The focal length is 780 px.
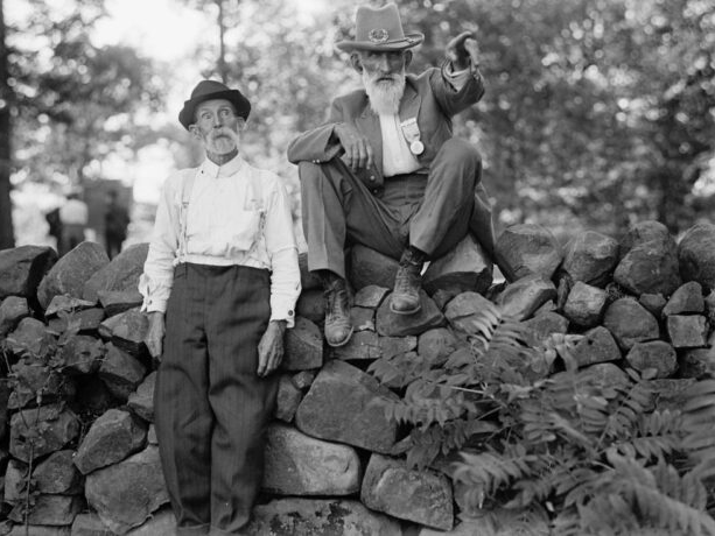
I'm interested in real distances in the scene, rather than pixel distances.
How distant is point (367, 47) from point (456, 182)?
0.87 meters

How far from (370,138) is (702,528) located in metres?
2.44

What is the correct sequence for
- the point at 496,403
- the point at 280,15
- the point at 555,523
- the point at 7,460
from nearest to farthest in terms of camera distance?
the point at 555,523
the point at 496,403
the point at 7,460
the point at 280,15

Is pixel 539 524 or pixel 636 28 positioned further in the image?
pixel 636 28

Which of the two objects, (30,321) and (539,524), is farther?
(30,321)

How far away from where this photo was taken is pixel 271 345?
3.72 m

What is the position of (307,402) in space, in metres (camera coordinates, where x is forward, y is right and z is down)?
(3.80, -0.24, 0.66)

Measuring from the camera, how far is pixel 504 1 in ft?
46.5

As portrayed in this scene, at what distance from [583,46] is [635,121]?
2.03m

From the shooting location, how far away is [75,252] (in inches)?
175

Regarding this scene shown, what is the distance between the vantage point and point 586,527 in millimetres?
2849

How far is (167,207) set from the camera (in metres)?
3.99

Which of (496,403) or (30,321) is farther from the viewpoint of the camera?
(30,321)

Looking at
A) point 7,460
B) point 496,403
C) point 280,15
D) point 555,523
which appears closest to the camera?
point 555,523

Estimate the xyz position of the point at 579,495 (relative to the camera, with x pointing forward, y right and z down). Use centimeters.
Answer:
(291, 83, 85)

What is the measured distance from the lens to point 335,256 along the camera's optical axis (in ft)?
12.6

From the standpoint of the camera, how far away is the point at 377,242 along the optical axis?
4093mm

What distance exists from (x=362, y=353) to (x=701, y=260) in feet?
5.80

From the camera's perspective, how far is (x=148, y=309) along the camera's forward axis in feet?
12.9

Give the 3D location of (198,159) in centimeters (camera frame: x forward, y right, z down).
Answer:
(2005, -408, -280)

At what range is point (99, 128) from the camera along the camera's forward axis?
27063 mm

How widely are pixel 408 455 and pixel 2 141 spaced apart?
1147 cm

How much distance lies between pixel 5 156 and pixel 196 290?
10.4 m
